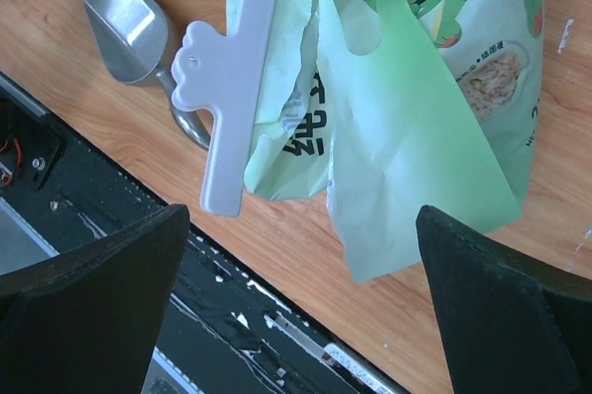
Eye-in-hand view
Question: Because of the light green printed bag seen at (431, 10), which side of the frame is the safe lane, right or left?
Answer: Left

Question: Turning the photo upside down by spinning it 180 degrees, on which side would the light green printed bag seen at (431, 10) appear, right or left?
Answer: Left

